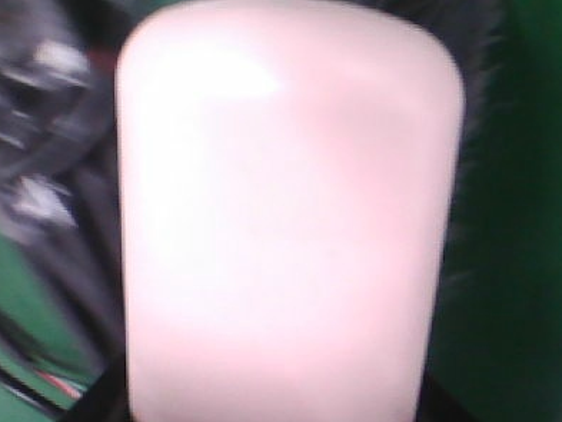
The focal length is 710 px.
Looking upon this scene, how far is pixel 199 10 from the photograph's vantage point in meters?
0.084

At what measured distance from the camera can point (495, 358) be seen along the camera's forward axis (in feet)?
0.483

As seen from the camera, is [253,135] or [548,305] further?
[548,305]

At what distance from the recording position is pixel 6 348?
173 millimetres

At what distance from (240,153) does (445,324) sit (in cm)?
8.3

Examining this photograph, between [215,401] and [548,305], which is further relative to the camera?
[548,305]

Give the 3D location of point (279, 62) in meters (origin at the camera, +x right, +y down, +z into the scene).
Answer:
(0.000, -0.016, 0.078)

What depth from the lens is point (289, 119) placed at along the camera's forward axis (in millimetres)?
78

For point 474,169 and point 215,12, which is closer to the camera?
point 215,12

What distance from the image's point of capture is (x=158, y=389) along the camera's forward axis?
0.303 feet

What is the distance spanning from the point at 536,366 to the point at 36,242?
10.6cm

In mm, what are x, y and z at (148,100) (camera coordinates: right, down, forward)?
(-16, -13, 83)

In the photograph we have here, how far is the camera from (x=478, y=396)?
0.152 metres

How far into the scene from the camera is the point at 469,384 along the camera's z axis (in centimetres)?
15.1

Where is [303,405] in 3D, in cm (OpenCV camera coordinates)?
(0.3, 2.4, 8.7)

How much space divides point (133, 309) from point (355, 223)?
33 mm

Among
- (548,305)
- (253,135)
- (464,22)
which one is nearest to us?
(253,135)

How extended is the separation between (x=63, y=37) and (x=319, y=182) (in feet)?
0.217

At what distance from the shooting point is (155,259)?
0.288ft

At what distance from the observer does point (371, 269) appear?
0.085m

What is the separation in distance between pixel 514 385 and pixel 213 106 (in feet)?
0.334

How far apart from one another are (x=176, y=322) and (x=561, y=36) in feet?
0.258

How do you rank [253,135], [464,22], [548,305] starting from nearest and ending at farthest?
[253,135] → [464,22] → [548,305]
